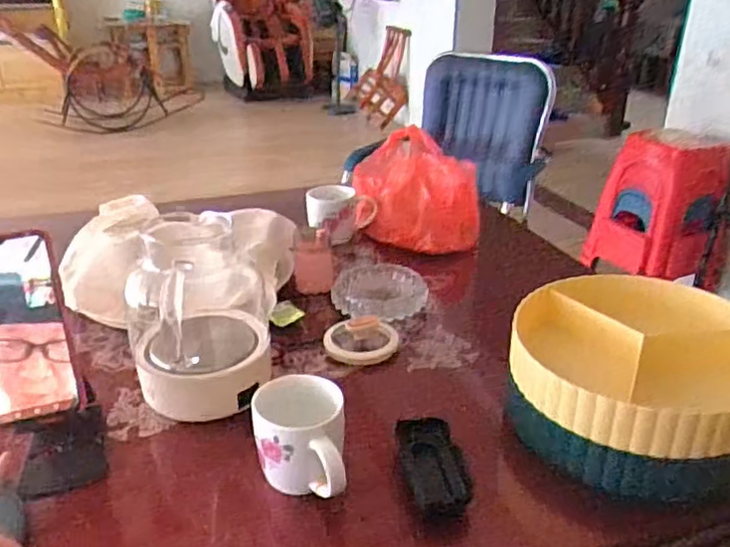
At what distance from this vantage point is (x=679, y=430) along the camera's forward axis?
0.509 meters

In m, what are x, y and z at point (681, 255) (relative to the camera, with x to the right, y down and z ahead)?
(1.194, -0.069, 2.383)

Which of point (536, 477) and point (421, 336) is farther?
point (421, 336)

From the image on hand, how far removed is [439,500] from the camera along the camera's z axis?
542 mm

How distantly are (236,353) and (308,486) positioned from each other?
7.46 inches

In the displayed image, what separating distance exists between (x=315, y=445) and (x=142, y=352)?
243mm

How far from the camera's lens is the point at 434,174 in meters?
1.022

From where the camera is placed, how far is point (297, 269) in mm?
884

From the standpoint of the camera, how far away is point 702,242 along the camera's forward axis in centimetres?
231.3

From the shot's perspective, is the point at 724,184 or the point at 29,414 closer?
the point at 29,414

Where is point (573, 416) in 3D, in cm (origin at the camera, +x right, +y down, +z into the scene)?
(17.9, 12.3, 54.2)

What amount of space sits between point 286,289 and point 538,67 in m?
1.260

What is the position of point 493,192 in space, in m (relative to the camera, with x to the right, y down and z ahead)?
(0.405, -0.254, 2.005)

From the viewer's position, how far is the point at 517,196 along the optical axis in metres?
1.959

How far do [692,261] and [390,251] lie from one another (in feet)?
5.928

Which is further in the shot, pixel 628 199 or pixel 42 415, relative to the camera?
pixel 628 199

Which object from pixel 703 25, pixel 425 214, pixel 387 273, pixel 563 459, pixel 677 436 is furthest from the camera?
pixel 703 25

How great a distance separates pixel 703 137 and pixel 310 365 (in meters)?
2.034

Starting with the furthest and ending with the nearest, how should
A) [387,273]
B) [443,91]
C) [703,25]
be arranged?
[703,25], [443,91], [387,273]

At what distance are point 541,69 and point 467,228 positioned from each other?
1013 mm

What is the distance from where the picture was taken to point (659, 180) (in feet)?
7.238

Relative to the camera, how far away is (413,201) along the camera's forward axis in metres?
1.023

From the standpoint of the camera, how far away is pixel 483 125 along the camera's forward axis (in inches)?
78.78
